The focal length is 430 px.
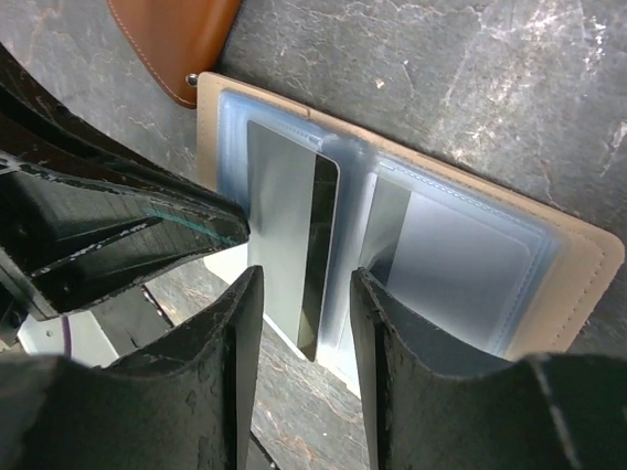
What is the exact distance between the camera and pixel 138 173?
0.17 meters

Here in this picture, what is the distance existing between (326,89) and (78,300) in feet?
0.41

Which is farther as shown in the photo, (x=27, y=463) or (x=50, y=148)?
(x=50, y=148)

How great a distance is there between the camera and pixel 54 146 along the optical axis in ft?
0.51

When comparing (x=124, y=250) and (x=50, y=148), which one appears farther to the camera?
(x=124, y=250)

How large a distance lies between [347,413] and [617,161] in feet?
0.48

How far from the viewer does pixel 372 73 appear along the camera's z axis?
0.13 meters

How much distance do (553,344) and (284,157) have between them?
0.344ft

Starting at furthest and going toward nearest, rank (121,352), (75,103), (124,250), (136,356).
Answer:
(121,352), (75,103), (124,250), (136,356)

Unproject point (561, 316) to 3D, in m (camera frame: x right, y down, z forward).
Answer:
(0.065, 0.021, 0.113)

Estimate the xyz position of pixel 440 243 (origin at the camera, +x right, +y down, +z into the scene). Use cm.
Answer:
(3.8, 0.2, 12.9)

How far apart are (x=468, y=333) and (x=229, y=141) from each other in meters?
0.12

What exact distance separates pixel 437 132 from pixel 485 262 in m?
0.04

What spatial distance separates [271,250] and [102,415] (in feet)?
0.47

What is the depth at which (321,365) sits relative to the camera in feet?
0.64

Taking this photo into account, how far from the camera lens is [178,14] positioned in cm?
16.9

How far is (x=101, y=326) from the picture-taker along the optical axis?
1.320ft

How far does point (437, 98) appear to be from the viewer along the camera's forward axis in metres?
0.12

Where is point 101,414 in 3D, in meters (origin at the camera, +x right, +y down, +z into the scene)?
(-0.020, 0.017, 0.041)

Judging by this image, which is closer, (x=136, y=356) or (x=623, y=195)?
(x=136, y=356)

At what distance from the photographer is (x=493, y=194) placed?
11.7cm

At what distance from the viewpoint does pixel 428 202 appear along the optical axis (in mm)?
128

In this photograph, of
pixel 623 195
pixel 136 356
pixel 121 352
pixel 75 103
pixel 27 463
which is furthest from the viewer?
pixel 121 352
